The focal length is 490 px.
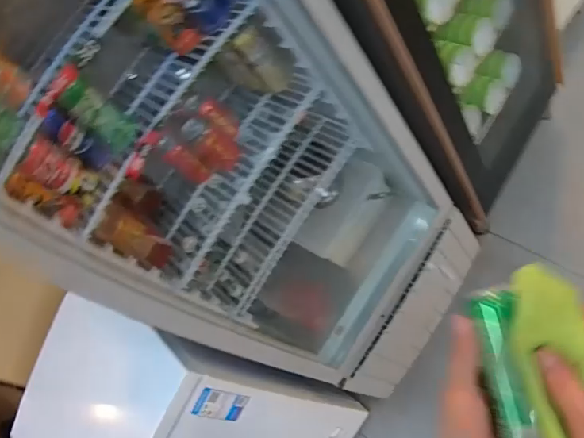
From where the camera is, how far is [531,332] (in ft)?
0.922

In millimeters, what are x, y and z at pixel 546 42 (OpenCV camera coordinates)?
(726, -560, 1264)

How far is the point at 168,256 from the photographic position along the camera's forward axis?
949 millimetres

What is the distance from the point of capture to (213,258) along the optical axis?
3.609 feet

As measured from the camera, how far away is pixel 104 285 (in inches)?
32.81

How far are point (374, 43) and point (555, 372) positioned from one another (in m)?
0.683

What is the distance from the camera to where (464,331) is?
0.327 m

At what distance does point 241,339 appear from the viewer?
1.022m

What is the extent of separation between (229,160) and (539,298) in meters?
0.746

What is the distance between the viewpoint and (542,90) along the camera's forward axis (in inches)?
53.01

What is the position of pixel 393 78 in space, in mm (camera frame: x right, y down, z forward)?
(180, -266, 887)

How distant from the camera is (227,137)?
0.944 meters

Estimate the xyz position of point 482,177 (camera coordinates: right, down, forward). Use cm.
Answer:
(52.4, -12.0, 128.2)

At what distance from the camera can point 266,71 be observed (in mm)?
915

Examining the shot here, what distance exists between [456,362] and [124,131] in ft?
2.105
